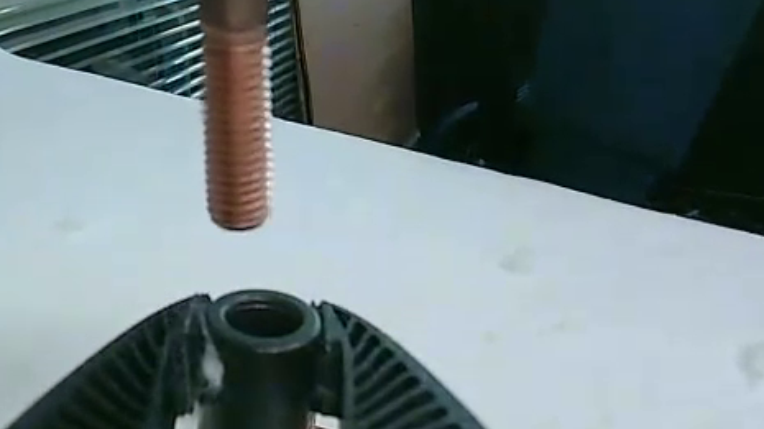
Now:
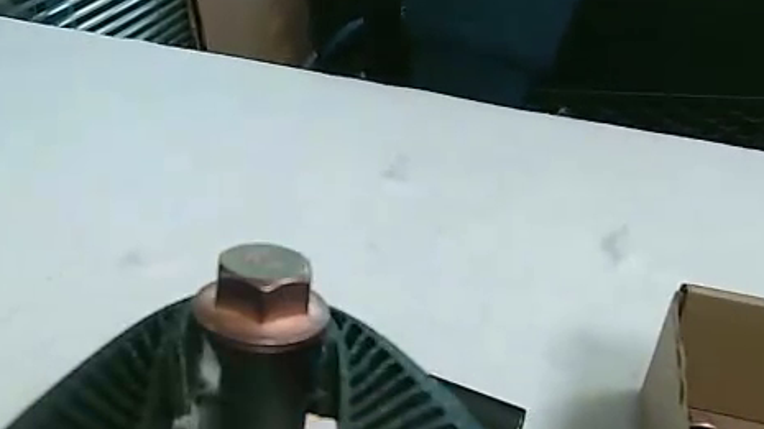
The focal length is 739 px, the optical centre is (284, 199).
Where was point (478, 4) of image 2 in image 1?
[601, 96]
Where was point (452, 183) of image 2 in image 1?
[572, 278]
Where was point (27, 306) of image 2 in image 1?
hidden
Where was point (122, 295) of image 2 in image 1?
hidden
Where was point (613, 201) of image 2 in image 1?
[751, 313]
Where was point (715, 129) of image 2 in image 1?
out of view
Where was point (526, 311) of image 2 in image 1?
[654, 424]
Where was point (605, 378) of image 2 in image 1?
out of view
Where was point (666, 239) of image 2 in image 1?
out of view
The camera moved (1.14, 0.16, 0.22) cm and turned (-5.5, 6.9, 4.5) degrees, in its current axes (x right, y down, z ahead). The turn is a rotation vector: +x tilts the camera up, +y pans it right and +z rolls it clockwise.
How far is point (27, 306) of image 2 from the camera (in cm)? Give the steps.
Match in image 1: hidden, so can't triangulate
Estimated depth: about 31.0 cm
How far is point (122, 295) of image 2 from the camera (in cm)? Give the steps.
Match in image 1: hidden, so can't triangulate
Estimated depth: about 31.5 cm
